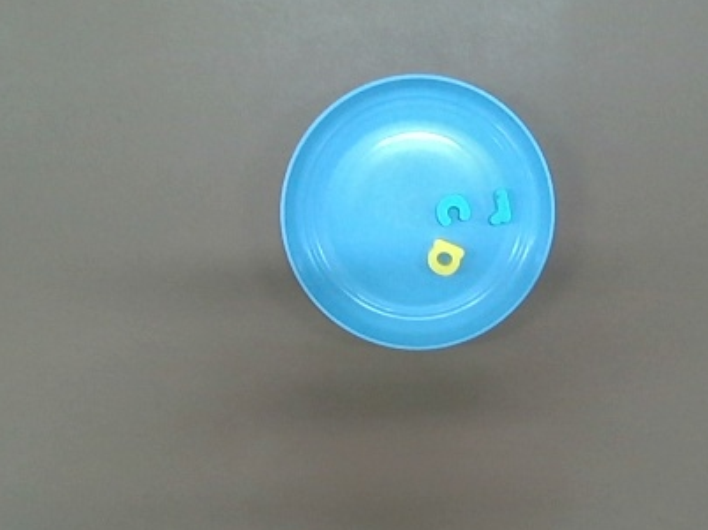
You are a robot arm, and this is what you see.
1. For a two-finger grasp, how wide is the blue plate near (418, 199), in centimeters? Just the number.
19.7
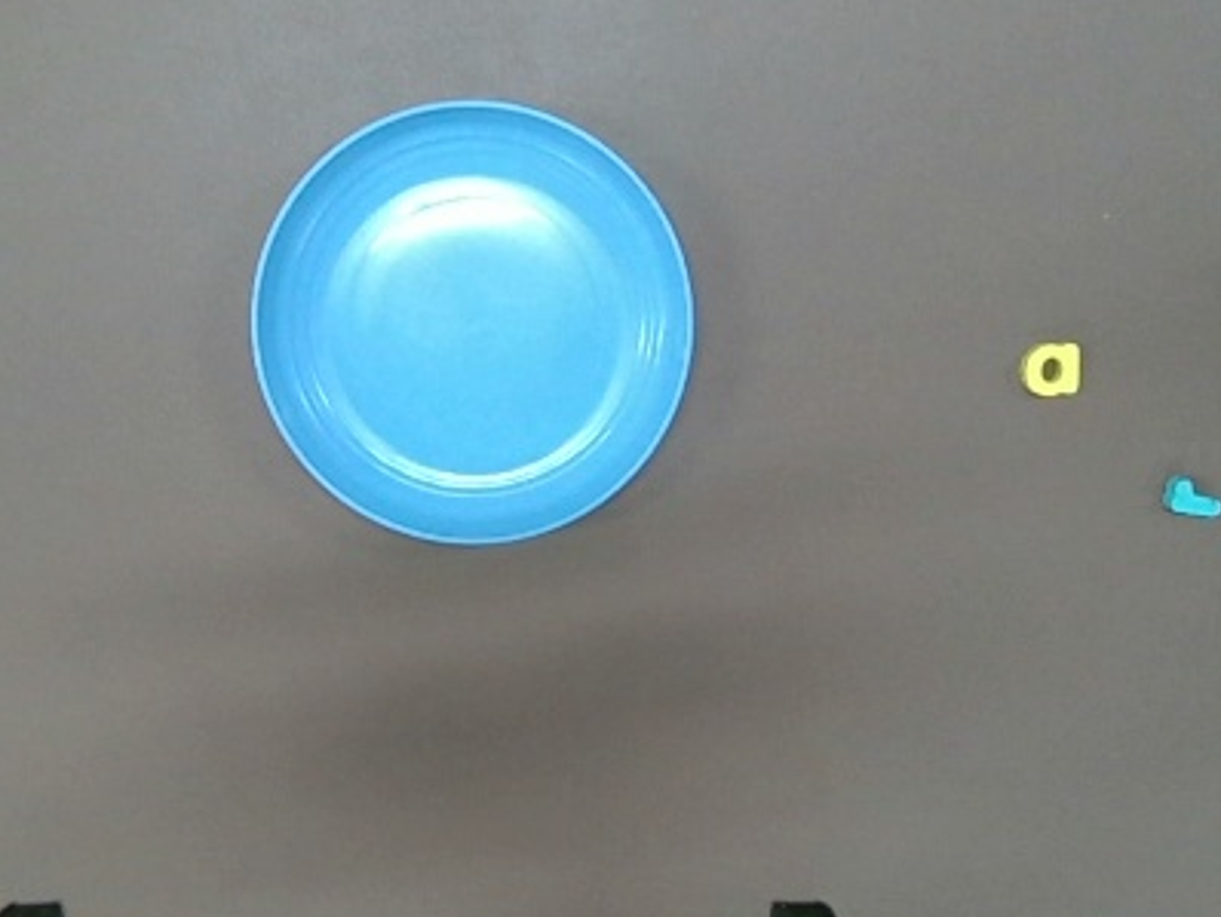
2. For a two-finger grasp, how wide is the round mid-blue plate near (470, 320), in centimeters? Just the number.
19.6
